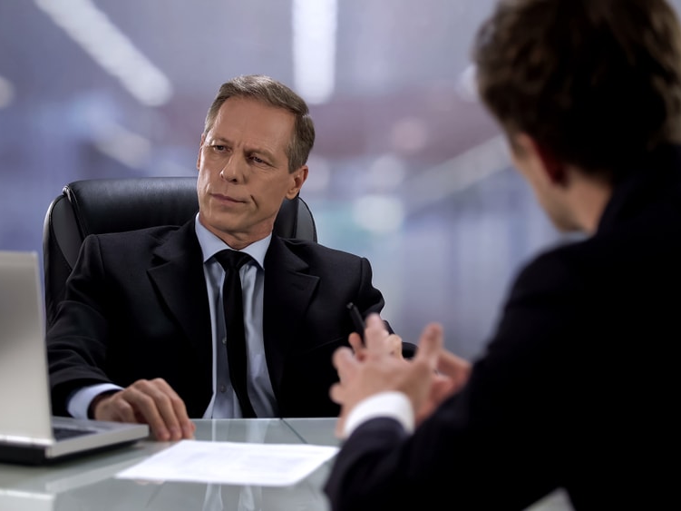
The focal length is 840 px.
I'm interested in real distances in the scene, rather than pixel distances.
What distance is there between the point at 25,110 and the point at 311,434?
10.5 feet

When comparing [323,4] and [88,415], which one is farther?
[323,4]

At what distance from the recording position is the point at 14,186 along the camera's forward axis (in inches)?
160

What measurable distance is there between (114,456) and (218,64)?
123 inches

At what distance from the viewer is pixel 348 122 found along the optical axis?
412 cm

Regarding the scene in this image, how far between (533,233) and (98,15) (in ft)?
7.77

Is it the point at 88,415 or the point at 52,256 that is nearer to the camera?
the point at 88,415

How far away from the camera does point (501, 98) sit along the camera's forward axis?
0.89 m

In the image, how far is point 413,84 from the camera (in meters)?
4.10

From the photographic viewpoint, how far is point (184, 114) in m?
4.11

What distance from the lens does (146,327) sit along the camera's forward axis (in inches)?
75.8

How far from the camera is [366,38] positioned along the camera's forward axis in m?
4.09

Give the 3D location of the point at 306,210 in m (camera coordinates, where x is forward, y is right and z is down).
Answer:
(2.41, -0.10, -0.13)

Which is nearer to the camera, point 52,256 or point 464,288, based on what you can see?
point 52,256

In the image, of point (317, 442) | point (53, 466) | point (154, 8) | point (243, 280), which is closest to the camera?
point (53, 466)

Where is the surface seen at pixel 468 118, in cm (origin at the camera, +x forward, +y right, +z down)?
(414, 62, -67)

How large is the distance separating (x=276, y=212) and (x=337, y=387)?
1.20m

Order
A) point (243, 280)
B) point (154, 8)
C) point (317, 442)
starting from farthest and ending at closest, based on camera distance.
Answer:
point (154, 8), point (243, 280), point (317, 442)

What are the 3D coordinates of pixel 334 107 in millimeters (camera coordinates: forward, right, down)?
(4126, -31, -724)

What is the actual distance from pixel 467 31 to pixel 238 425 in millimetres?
3080

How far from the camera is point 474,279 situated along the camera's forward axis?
4.15 m

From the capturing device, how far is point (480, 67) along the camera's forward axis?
3.03 ft

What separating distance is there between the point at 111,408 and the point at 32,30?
10.4 ft
